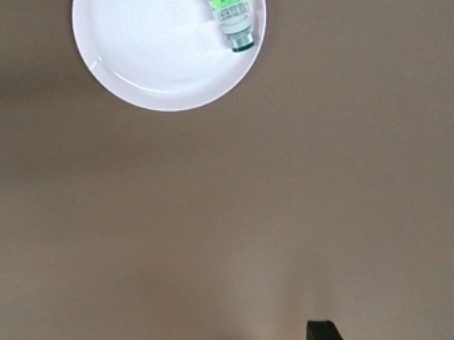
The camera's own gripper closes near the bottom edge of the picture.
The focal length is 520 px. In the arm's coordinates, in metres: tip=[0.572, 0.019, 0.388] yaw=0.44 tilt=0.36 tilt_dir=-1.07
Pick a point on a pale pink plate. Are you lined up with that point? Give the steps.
Pale pink plate: at (147, 34)
Spot straight below the gripper: (162, 23)
Error right in the image ≈ -0.016 m
Error up in the image ≈ -0.010 m
Image right, in the arm's axes = (cos(yaw), sin(yaw)) = (cos(0.44), sin(0.44)) = (0.905, 0.426)
Image up, in the arm's axes = (-sin(yaw), cos(yaw)) = (-0.426, 0.905)
Move = error right × image right + error up × image up = -0.016 × (0.905, 0.426) + (-0.010) × (-0.426, 0.905) = (-0.010, -0.016) m
New position = tip + move = (0.572, 0.019) + (-0.010, -0.016) = (0.562, 0.003) m
Length of the move = √((-0.010)² + (-0.016)²) = 0.019 m
Lined up (within 0.02 m)? 0.019 < 0.02, so yes
